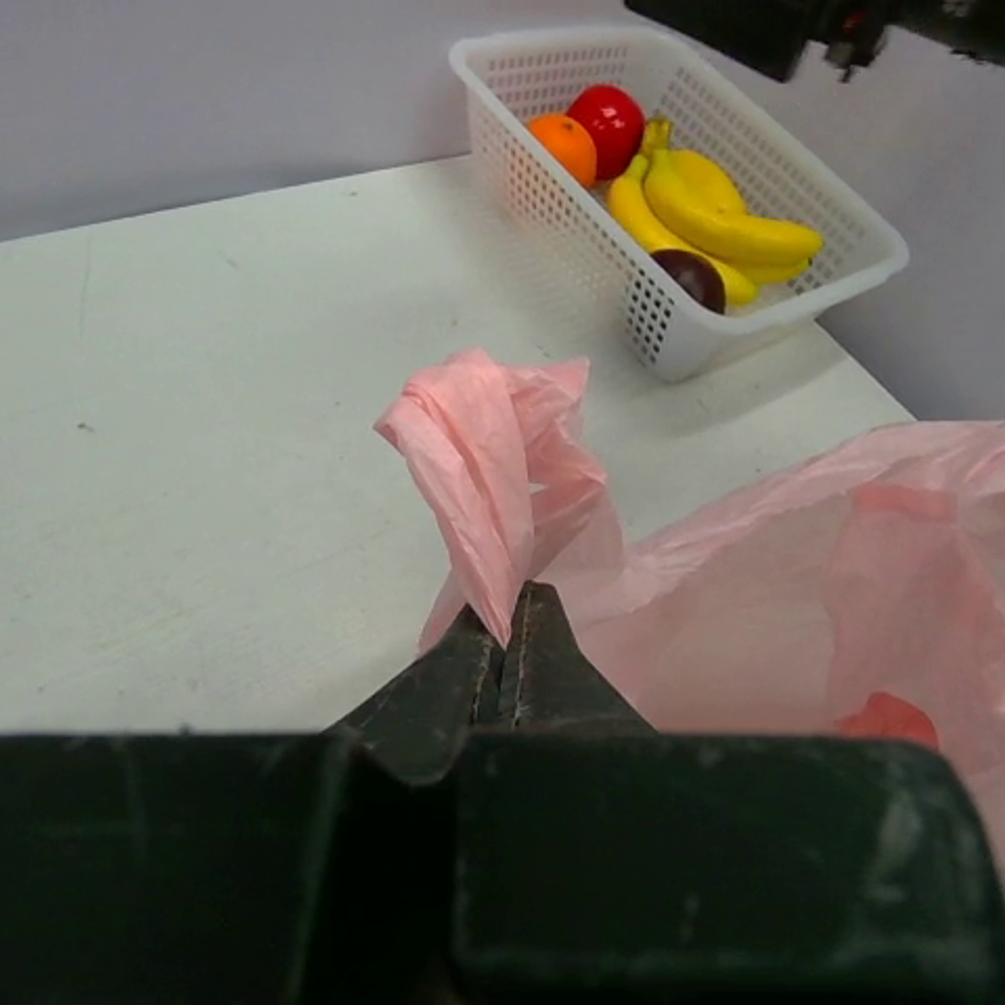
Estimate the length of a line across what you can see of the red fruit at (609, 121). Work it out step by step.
True size ≈ 7.3 cm
Endpoints: (593, 86), (627, 162)
Size in the image = sqrt((627 - 593)^2 + (162 - 86)^2) = 83 px
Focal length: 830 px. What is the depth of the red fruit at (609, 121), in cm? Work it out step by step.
Depth = focal length * true size / size in the image = 830 * 7.3 / 83 = 73.0 cm
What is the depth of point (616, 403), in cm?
62.5
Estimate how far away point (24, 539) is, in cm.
44.1
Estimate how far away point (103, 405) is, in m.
0.499
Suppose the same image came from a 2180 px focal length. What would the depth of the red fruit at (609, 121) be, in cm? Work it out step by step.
Depth = focal length * true size / size in the image = 2180 * 7.3 / 83 = 191.7 cm
